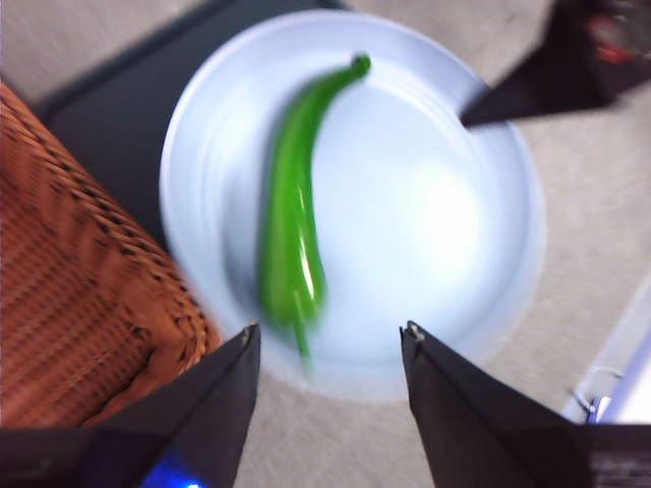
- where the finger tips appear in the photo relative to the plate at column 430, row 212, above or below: Below.
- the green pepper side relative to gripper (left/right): Left.
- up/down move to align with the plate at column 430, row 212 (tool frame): Down 2.4 centimeters.
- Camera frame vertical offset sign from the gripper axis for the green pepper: Up.
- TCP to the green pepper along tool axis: 13.4 centimeters.
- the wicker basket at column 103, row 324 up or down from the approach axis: Down.
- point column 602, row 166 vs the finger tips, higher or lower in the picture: Higher.
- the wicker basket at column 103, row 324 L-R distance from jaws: Left 14.5 centimeters.
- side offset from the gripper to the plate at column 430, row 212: Right 7.1 centimeters.
